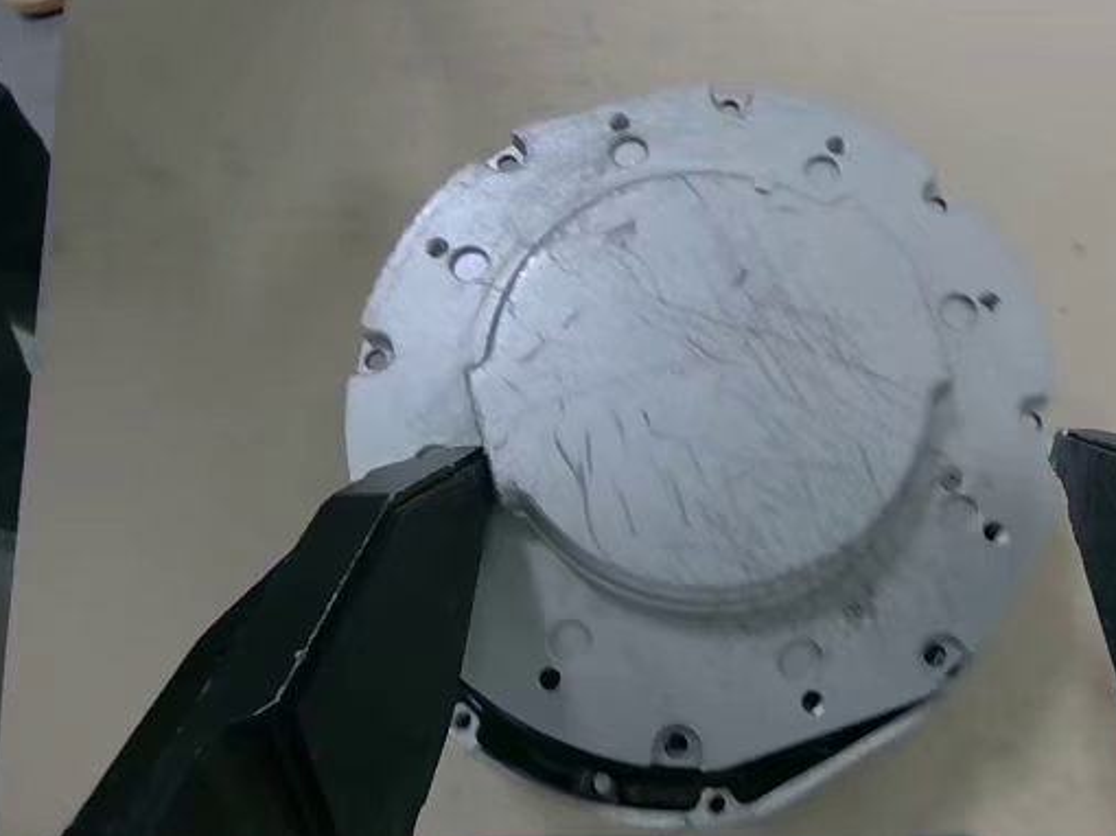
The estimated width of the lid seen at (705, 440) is 7.1 centimetres.
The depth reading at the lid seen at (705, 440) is 9.7 centimetres.
